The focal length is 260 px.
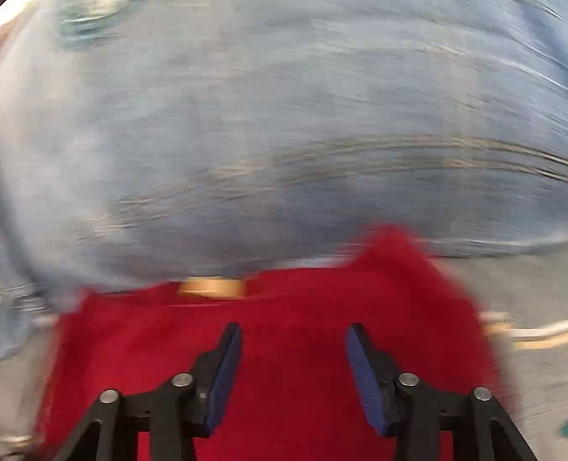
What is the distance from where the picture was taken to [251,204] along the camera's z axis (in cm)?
18.9

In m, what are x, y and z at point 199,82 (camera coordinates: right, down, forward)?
(-0.059, -0.105, 0.154)

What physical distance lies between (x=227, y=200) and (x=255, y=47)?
0.113 m

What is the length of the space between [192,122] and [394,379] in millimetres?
188

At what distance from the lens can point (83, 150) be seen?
17.7 centimetres

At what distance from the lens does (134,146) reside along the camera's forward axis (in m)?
0.174

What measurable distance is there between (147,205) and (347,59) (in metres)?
0.185

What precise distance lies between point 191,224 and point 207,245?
2.4 centimetres

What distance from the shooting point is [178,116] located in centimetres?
16.5

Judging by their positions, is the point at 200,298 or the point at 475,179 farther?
the point at 200,298

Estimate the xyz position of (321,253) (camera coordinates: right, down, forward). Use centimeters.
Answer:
(3.2, 1.9, 21.5)

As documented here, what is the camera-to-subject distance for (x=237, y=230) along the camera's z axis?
8.00 inches

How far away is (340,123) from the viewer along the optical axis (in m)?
0.157

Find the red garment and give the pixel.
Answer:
(289, 386)

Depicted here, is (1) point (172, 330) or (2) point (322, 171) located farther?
(1) point (172, 330)

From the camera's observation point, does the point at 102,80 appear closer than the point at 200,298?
Yes

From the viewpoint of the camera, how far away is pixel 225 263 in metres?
0.230

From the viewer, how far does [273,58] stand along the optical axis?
145 millimetres
